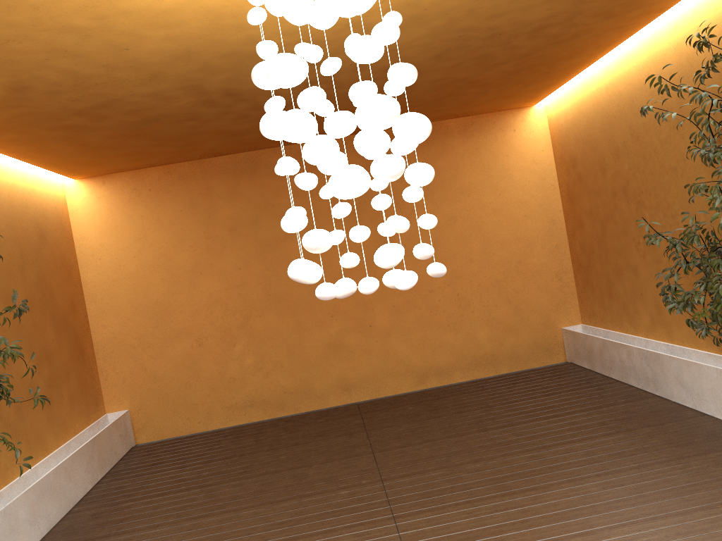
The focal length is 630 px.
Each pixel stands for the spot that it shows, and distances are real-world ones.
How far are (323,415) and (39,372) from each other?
279cm

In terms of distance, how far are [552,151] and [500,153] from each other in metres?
0.61

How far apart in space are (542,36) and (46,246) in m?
4.91

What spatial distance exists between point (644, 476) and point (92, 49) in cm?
405

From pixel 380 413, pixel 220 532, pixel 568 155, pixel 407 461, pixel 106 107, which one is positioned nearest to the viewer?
pixel 220 532

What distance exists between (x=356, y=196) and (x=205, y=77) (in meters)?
2.46

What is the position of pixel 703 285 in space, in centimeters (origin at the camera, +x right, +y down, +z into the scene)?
(232, 10, 423)

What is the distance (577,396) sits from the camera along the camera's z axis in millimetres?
5765

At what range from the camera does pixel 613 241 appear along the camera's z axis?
244 inches

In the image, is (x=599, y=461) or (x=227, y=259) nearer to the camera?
(x=599, y=461)

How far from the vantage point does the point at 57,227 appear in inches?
255

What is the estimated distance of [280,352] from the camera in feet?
23.1

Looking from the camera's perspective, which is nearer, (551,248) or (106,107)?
(106,107)

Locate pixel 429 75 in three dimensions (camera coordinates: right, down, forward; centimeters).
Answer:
(56, -161, 516)

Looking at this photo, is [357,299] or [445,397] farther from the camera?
[357,299]

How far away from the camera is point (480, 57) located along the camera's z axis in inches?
192

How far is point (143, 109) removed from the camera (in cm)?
470

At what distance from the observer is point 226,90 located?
4.59m

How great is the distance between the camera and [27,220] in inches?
229

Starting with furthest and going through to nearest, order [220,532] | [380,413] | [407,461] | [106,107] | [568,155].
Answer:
[568,155], [380,413], [407,461], [106,107], [220,532]

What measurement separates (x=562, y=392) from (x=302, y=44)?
4561 millimetres

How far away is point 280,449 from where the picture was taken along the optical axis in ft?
18.8

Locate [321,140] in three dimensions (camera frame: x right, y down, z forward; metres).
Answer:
(-0.16, -0.52, 2.51)
